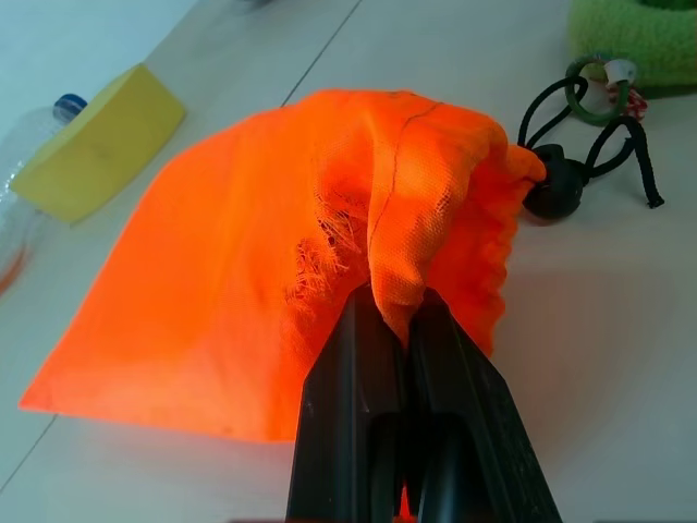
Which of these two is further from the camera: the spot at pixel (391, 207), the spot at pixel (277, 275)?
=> The spot at pixel (277, 275).
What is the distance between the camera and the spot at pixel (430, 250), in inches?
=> 2.9 inches.
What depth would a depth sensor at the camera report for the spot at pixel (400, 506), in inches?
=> 2.6 inches.
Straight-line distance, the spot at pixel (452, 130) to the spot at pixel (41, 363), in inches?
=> 10.6 inches.
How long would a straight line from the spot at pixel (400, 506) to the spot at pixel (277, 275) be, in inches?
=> 2.5 inches.
